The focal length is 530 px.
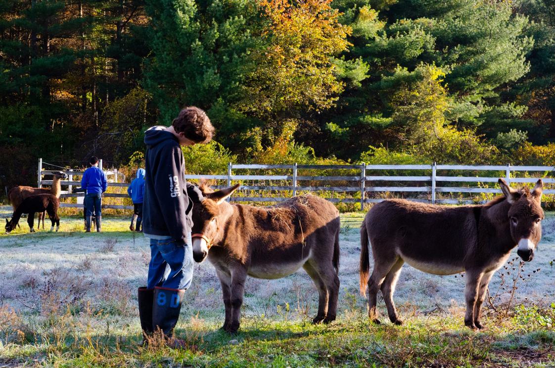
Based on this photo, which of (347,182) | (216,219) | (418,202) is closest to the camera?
(216,219)

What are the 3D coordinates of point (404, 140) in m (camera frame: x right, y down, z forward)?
(7.36, -2.51, 30.77)

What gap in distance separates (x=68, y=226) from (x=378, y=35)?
22834 millimetres

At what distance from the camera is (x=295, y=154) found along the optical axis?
2841 cm

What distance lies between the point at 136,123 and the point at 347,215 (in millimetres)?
19059

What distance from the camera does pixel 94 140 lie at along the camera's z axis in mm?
32031

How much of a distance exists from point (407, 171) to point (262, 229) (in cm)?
1931

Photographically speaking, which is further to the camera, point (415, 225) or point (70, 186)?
point (70, 186)

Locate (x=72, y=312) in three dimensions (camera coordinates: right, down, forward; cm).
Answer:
(-274, 172, 715)

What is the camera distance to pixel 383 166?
774 inches

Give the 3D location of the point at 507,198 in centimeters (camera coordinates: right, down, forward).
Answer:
(278, 18, 644)

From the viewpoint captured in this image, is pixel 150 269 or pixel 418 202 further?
pixel 418 202

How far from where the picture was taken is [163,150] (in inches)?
192

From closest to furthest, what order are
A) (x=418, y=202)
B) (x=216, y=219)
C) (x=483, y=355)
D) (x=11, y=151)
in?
(x=483, y=355) < (x=216, y=219) < (x=418, y=202) < (x=11, y=151)

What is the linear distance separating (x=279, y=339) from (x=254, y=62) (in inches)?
951

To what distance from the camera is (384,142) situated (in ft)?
108

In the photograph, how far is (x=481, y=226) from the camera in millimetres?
6512

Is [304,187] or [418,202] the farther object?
[304,187]

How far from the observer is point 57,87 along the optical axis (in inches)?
1372

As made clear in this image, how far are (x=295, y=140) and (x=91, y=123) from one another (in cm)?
1421

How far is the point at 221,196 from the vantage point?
5852 millimetres

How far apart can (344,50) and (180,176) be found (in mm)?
28328

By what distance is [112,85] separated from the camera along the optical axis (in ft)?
112
